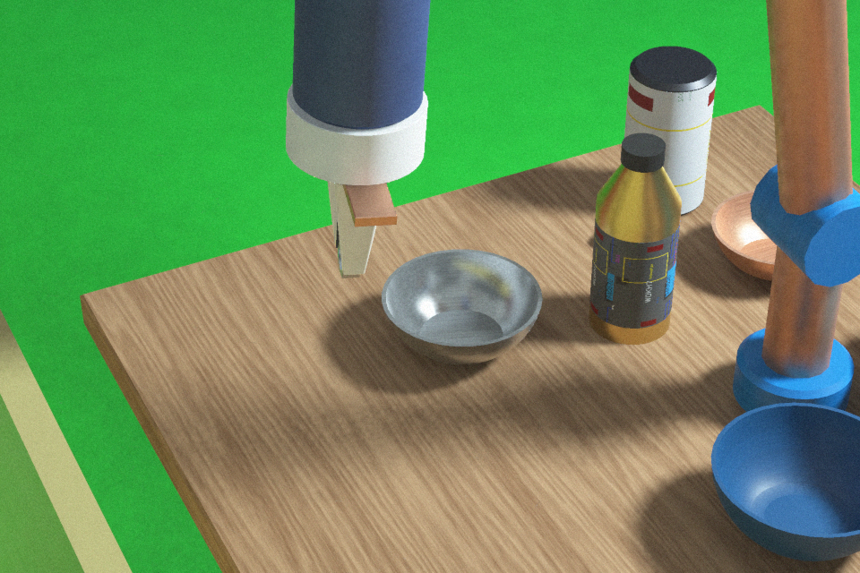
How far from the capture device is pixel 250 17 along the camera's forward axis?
351.7cm

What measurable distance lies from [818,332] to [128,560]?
4.489 ft

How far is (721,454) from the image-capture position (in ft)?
3.74

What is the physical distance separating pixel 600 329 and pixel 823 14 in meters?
0.34

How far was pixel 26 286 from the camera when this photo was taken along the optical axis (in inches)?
110.99

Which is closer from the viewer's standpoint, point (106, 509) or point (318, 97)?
point (318, 97)

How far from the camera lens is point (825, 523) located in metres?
1.14

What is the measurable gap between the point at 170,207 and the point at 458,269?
5.705ft

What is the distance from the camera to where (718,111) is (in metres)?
3.23

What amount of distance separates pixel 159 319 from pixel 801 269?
18.40 inches

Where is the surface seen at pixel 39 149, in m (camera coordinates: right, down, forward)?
(-0.680, -0.238, 3.135)

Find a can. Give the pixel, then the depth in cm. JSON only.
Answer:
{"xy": [675, 113], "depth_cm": 135.4}

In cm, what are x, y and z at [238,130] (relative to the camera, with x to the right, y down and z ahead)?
(-33.9, -27.7, 318.5)

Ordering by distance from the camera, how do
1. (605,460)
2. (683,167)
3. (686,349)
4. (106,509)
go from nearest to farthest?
(605,460), (686,349), (683,167), (106,509)

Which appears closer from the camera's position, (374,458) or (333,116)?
(333,116)

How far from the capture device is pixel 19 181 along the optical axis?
10.027ft

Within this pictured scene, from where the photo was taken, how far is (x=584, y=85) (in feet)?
10.85

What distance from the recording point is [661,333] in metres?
1.29

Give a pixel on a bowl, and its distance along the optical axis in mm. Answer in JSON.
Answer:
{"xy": [461, 304], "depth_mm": 1317}
